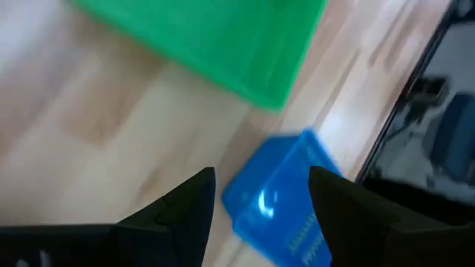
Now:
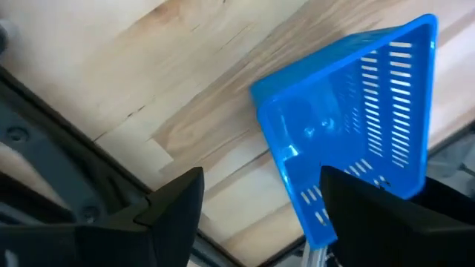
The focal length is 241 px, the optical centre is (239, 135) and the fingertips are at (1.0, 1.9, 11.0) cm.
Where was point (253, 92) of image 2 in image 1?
[225, 202]
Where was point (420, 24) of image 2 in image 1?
[306, 133]
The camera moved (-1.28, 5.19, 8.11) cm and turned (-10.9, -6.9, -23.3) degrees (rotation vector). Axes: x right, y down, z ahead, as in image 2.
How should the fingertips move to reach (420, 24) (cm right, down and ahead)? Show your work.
In image 1: (306, 133)
Lens distortion: small
Corrected for the turn = (306, 133) rotated by (10.9, 6.9, 23.3) degrees = (343, 121)
Disparity in y = 121 - 24 = 97 px
Pixels from centre = 121 - 135 = -14 px
Depth = (focal length × move down - pixels from centre × move ahead) / disparity = (241 × 5.19 - (-14) × 8.11) / 97 = (1250.79 - (-113.54)) / 97 = 1364.33 / 97 = 14.1 cm
Right of the camera = (x - centre x) × depth / focal length = (420 - 239) × 14.1 / 241 = 10.6 cm
Down from the camera = (y - centre y) × depth / focal length = (24 - 135) × 14.1 / 241 = -6.5 cm
Offset = (right, down, depth) - fingertips = (10.6, -6.5, 14.1) - (1.0, 1.9, 11.0) = (9.6, -8.4, 3.1) cm
Between the fingers? no
